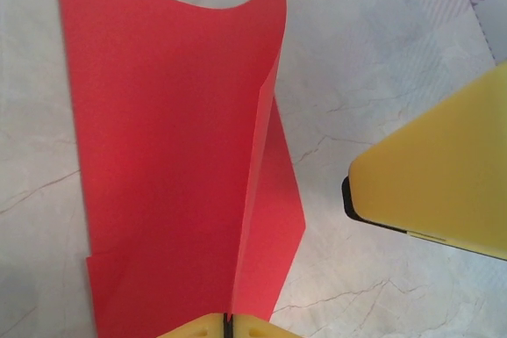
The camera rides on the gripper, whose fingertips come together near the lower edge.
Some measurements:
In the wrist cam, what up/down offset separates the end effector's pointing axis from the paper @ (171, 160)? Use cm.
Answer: Up: 3.1 cm.
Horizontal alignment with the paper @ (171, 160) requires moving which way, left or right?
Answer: Left.
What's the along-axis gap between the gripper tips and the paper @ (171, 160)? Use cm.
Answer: 5.3 cm.
